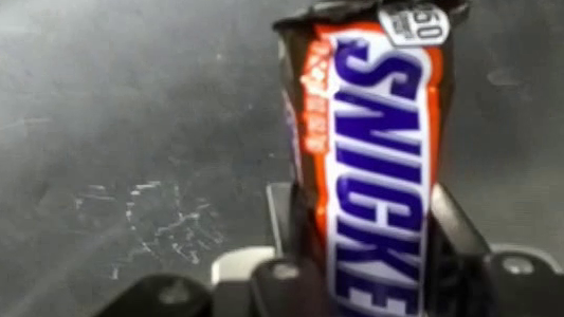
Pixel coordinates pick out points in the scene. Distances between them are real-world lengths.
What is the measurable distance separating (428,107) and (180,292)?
5.6 centimetres

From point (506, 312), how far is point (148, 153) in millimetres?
206

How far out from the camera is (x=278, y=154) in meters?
0.303

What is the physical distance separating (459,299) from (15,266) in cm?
22.5

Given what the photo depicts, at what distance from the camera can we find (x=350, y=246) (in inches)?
5.85

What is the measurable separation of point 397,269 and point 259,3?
0.159 metres

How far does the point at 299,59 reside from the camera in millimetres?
143

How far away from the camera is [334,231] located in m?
0.148

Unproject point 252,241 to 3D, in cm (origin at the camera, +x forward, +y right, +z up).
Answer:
(31.4, -1.2, -3.4)

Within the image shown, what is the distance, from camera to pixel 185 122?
0.297m

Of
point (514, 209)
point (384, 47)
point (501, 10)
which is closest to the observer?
point (384, 47)

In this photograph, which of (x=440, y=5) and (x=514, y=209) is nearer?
(x=440, y=5)

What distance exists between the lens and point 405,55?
140 mm

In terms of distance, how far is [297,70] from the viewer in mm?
143

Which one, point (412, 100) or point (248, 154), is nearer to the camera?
point (412, 100)

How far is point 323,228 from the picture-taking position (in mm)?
148

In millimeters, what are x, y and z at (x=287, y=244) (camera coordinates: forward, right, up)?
(151, 1, -17)

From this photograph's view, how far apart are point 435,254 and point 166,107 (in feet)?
0.558

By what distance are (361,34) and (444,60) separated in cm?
1.6

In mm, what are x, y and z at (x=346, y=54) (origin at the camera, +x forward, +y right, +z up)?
(141, 11, 19)

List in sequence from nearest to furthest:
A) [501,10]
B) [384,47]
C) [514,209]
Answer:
[384,47] < [501,10] < [514,209]

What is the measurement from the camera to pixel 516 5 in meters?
0.287

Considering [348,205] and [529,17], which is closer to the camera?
[348,205]
